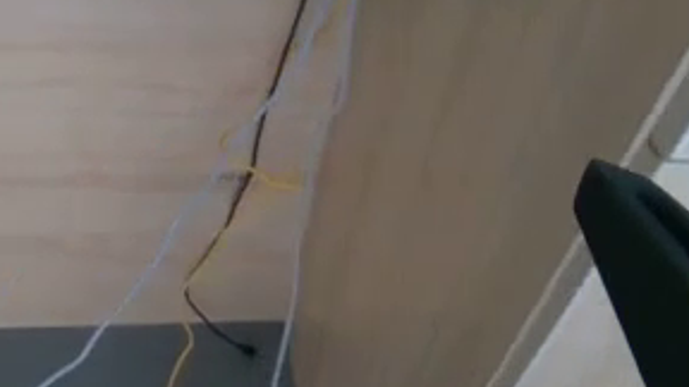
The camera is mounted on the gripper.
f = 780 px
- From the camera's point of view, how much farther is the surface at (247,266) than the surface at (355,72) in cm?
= 26.9
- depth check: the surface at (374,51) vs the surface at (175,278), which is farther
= surface at (175,278)
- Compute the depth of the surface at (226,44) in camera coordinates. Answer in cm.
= 82.5
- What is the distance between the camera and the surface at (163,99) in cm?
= 86.2
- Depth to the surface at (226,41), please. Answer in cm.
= 82.2
